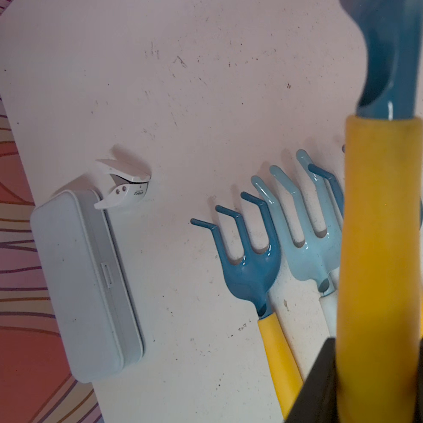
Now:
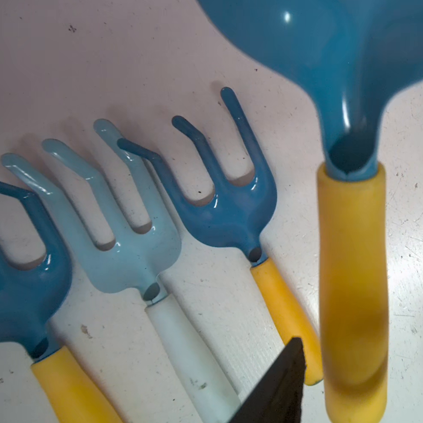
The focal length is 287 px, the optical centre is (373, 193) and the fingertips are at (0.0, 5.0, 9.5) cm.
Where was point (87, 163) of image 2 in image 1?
[291, 182]
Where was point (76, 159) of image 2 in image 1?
[285, 179]
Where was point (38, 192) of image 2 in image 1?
[267, 201]
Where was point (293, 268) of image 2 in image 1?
out of view
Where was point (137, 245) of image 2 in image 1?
[317, 246]
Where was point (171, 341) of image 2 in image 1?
[332, 329]
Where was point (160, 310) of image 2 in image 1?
[328, 302]
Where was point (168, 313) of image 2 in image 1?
[333, 306]
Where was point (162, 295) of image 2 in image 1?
[331, 289]
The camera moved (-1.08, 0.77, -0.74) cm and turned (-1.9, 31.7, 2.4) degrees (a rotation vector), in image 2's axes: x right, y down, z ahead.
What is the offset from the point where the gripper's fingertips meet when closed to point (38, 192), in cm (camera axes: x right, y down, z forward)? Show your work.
Same point in image 1: (267, 201)
Lens distortion: small
Without the rotation = (267, 201) rotated by (1.9, -31.7, -2.4) degrees = (7, 204)
Parallax in x = 7 - 38 = -31 px
Pixels from centre = 7 - 373 = -366 px
Depth = (focal length * move right - pixels from centre * move ahead) / parallax = (287 * (-1.08) - (-366) * (-0.74)) / (-31) = (-309.96 - 270.84) / (-31) = -580.8 / (-31) = 18.7 cm
Right of the camera = (x - centre x) * depth / focal length = (38 - 373) * 18.7 / 287 = -21.8 cm
Down from the camera = (y - centre y) * depth / focal length = (192 - 193) * 18.7 / 287 = -0.1 cm
From the fingertips = (right, down, depth) - fingertips = (-21.8, -0.1, 18.7) - (0.0, 5.0, 9.5) = (-21.8, -5.1, 9.2) cm
Between the fingers? no
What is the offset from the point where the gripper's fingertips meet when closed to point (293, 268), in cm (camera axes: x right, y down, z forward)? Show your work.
Same point in image 1: out of view, so can't triangulate
Depth ≈ 23.5 cm
Right of the camera ≈ -6.6 cm
Down from the camera ≈ 5.7 cm
From the fingertips = (right, down, depth) - fingertips = (-6.6, 5.7, 23.5) - (0.0, 5.0, 9.5) = (-6.6, 0.7, 14.0) cm
Between the fingers? no
